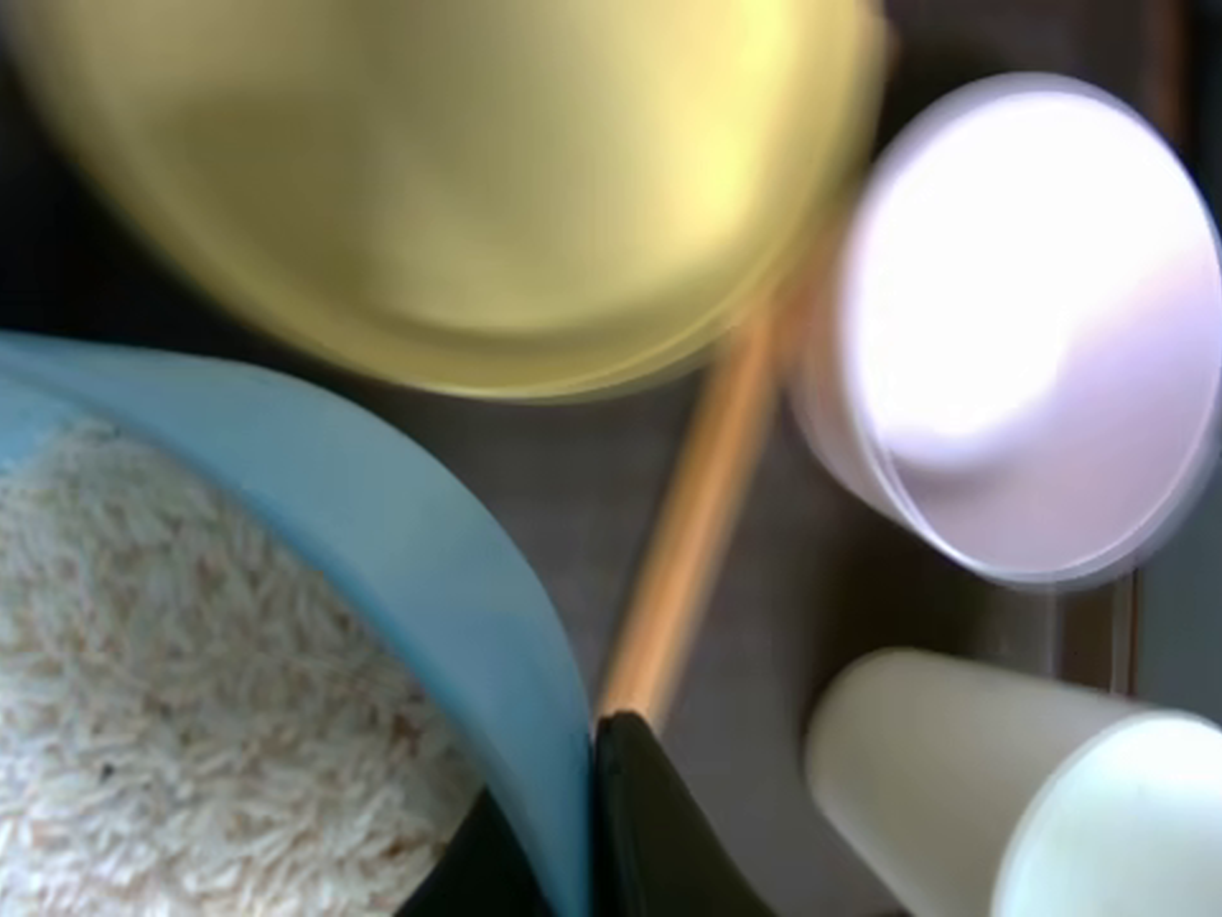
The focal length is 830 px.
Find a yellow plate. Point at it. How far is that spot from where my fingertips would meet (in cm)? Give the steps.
Where the fingertips would meet: pixel (566, 752), depth ≈ 9.5 cm
Yellow plate: pixel (492, 192), depth ≈ 20.2 cm
Ahead = object depth - fingertip depth = 20.2 - 9.5 = 10.7 cm
Right of the fingertips ≈ -1.9 cm
Down from the fingertips ≈ -9.9 cm
Distance = sqrt(ahead^2 + right^2 + down^2) = sqrt(10.7^2 + (-1.9)^2 + (-9.9)^2) = 14.7 cm
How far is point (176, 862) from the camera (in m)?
0.101
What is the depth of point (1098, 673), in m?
0.273
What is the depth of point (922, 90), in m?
0.239
